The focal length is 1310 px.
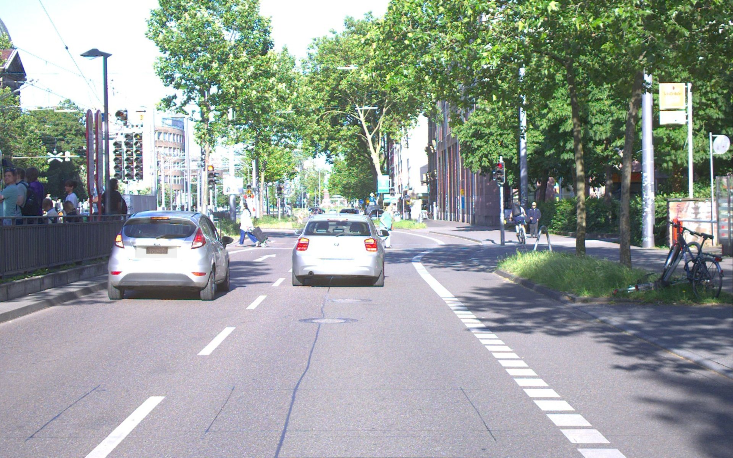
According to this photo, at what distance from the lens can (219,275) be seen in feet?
67.5

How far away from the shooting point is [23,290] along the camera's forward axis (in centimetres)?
1925

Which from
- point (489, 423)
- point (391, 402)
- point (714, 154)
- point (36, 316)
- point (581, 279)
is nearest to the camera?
point (489, 423)

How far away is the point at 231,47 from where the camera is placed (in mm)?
54078

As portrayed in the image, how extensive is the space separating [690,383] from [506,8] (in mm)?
18421

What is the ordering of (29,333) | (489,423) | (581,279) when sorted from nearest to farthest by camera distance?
(489,423) < (29,333) < (581,279)

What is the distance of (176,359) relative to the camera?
13.4 meters

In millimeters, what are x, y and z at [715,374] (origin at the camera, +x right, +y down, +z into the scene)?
(3338, 1418, 12427)

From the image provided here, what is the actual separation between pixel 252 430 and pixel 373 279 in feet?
52.2

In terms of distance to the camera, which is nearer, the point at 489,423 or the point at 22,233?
the point at 489,423

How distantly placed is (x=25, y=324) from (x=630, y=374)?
8.34 m

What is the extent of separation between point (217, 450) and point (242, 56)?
5062 centimetres

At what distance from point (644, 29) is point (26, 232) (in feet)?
42.6

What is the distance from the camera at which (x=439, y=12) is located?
1066 inches

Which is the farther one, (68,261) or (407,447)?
(68,261)

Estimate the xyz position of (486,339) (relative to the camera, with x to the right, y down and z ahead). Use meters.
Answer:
(1.46, 1.37, 15.65)

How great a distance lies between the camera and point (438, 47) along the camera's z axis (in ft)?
93.4

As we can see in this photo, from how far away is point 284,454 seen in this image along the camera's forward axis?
834 cm

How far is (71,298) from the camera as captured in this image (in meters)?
20.3

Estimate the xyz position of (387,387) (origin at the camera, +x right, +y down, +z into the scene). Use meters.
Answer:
(0.20, 1.41, 11.37)

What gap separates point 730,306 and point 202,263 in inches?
312

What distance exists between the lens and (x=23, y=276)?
19.7 meters

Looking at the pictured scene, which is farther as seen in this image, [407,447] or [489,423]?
[489,423]
